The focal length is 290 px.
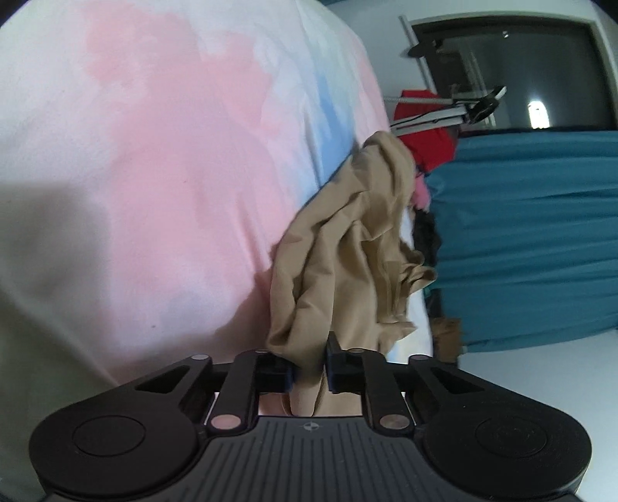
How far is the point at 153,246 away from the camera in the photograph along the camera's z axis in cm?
10.3

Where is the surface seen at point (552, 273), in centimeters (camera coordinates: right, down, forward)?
(160.7, 4.9, 139.7)

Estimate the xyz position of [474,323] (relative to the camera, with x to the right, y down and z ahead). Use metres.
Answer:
(1.208, 0.415, 1.832)

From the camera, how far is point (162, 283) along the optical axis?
0.107 meters

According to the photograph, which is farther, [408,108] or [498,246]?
[498,246]

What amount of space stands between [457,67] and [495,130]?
0.444 m

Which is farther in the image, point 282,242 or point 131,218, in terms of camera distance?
point 282,242

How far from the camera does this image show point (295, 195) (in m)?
0.207

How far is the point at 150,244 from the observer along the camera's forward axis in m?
0.102

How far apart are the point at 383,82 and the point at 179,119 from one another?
5.342 feet

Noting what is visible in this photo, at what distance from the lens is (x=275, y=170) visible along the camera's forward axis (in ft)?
0.611

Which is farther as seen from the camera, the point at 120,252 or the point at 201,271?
the point at 201,271

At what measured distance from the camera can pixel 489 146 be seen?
124.4 cm

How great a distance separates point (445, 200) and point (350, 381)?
1.675m

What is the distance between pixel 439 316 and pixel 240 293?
2.004 meters

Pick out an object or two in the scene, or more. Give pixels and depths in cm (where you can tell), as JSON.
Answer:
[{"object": "red garment", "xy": [429, 135], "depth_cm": 113.8}, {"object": "tripod", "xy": [444, 112], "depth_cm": 90.6}, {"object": "dark doorway", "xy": [522, 70]}, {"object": "teal cloth", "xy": [533, 232], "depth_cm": 138.2}, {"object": "crumpled tan garment", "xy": [348, 251]}, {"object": "bed sheet", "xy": [155, 155], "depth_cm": 10.1}]

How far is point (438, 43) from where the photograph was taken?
1.201m

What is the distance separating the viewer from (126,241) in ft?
0.301
